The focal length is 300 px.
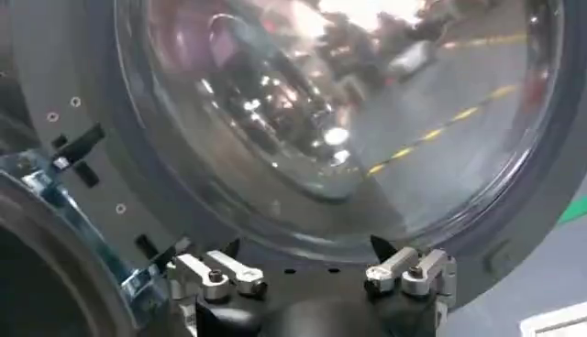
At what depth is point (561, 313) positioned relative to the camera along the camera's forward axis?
0.478 metres

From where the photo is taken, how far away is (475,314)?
56.3 cm

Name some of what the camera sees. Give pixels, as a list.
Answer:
- door glass (348, 110)
